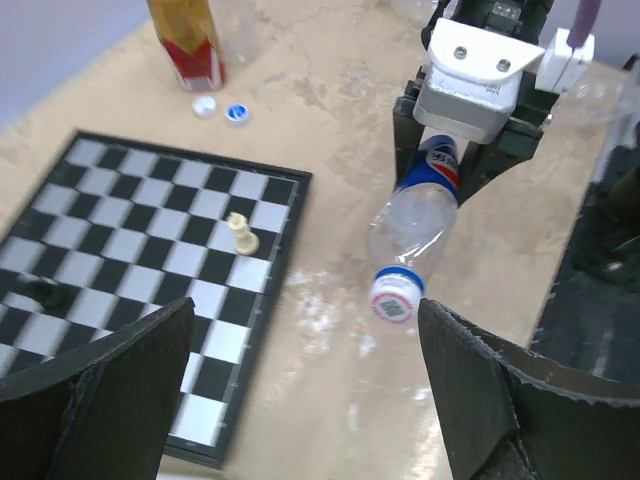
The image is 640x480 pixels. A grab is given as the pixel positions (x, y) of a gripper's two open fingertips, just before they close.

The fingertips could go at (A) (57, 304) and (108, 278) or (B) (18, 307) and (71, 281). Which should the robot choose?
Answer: B

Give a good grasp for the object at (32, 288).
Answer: [[24, 306], [67, 284]]

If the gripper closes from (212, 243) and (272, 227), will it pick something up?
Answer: Yes

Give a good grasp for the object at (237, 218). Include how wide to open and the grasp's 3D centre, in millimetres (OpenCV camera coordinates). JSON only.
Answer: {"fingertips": [[225, 244], [260, 230]], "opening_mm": 38, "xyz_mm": [-84, -6, 395]}

